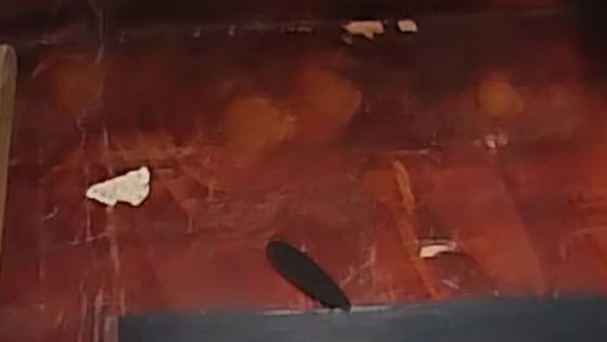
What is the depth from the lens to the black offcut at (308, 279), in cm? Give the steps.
Edge pixels: (267, 243), (347, 310)
Actual size parallel to the image plane ≈ 6.7 cm
Size in the image = √((347 − 267)² + (310 − 243)²) = 104 px
Focal length ≈ 850 px
Distance from the camera = focal length × actual size ÷ size in the image = 850 × 6.7 ÷ 104 = 54.8 cm
